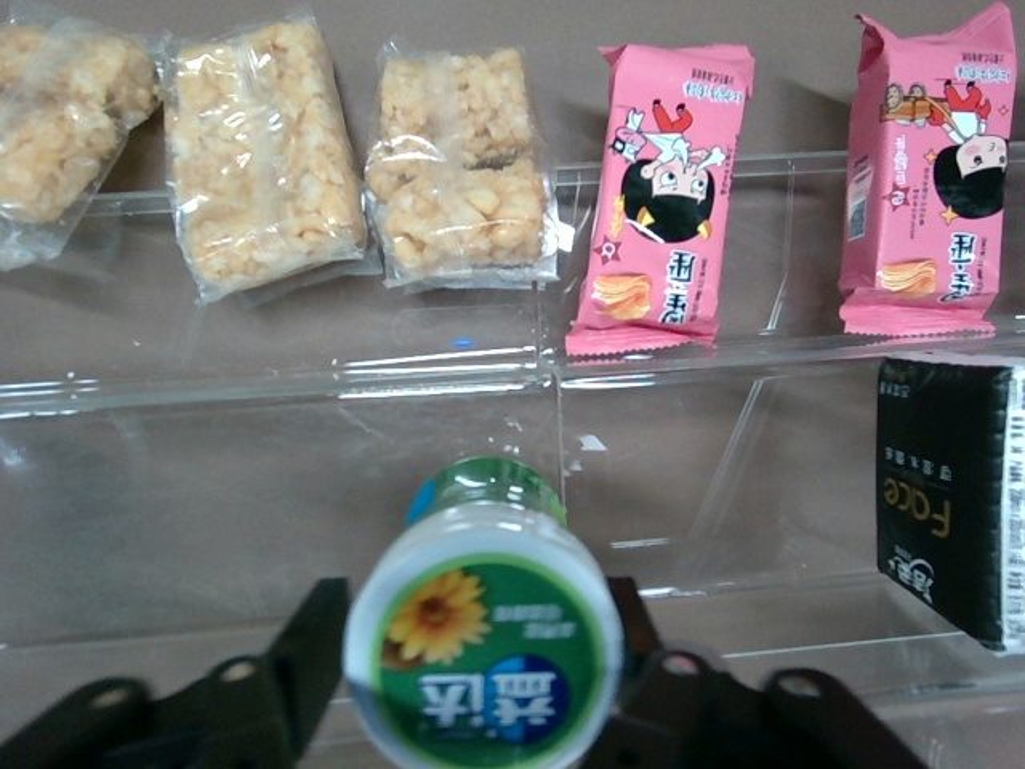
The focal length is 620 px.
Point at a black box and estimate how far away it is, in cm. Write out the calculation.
Position in the image: (948, 499)
Edge pixels: (949, 362), (949, 620)
Apparent span = 620 - 362 = 258 px
Actual span: about 7.0 cm
Depth = focal length * actual span / apparent span = 620 * 7.0 / 258 = 16.8 cm
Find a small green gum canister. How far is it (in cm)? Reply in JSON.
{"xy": [482, 657], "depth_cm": 11.8}
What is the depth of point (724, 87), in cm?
21.9
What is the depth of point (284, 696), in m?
0.10
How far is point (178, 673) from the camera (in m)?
0.28
